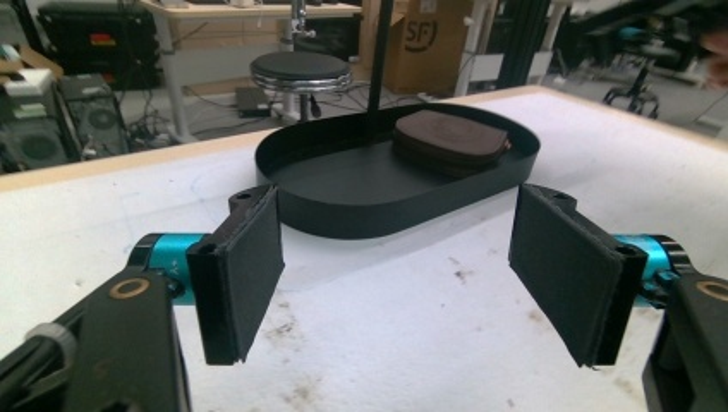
What's the camera depth reading for the surface at (174, 266)?
3.1 inches.
Of the two, the surface at (91, 110) and the brown leather pouch, which is closest to the camera?
The brown leather pouch.
Does this frame include the black oval tray?
Yes.
the depth at the surface at (83, 249)?
9.5 inches.
